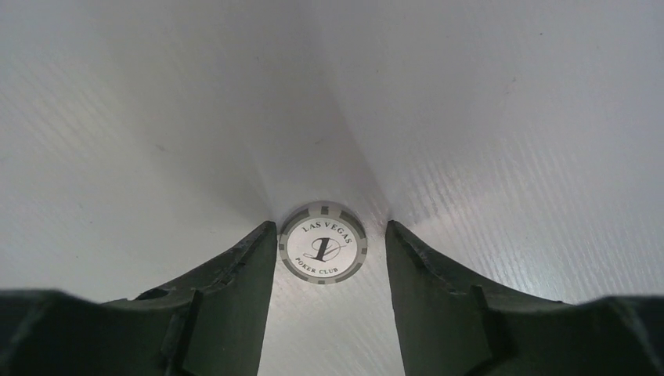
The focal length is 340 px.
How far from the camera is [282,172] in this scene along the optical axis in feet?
0.472

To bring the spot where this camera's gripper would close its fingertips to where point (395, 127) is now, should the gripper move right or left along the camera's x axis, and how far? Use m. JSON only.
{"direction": "right", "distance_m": 0.026}

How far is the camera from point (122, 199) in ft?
0.489

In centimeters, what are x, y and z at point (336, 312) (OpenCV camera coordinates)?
(0.1, 6.4, 17.3)

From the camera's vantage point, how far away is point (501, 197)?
0.147 meters

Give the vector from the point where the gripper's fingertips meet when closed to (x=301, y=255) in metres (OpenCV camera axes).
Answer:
(-0.014, 0.014, 0.006)

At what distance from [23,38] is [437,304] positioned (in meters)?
0.168

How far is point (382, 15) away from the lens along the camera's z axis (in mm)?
120

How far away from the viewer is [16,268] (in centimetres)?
16.3

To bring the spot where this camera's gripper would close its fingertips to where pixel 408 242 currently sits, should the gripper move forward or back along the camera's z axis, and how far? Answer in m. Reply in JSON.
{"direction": "back", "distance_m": 0.036}

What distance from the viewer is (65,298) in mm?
35

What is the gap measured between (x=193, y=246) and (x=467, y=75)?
0.140m

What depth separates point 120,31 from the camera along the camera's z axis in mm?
123

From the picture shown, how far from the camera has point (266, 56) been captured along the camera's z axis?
12.6cm

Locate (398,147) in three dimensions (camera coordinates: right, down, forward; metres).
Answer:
(0.026, -0.017, 0.139)

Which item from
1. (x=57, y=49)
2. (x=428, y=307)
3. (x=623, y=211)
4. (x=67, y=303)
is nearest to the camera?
(x=67, y=303)

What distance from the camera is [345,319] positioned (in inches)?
6.85

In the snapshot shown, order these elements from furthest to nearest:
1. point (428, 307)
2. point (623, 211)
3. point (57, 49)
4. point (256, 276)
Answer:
point (623, 211) > point (57, 49) > point (256, 276) > point (428, 307)

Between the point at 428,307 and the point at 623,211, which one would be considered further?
the point at 623,211

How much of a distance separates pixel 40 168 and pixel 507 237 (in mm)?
209

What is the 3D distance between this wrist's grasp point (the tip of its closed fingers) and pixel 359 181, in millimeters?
24

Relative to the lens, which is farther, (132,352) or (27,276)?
(27,276)

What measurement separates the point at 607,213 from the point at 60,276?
26.0cm

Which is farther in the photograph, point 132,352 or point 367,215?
point 367,215

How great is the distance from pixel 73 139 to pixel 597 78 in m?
0.211

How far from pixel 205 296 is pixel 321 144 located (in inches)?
3.28

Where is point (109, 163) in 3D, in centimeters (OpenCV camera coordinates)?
(-9.6, -1.1, 14.3)
